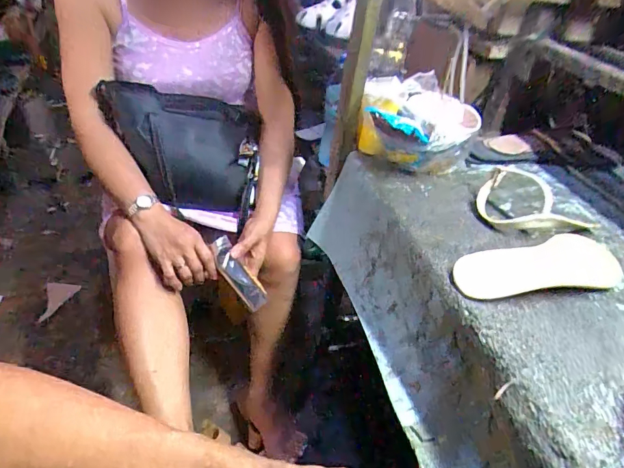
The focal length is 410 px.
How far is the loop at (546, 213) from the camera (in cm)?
51.5
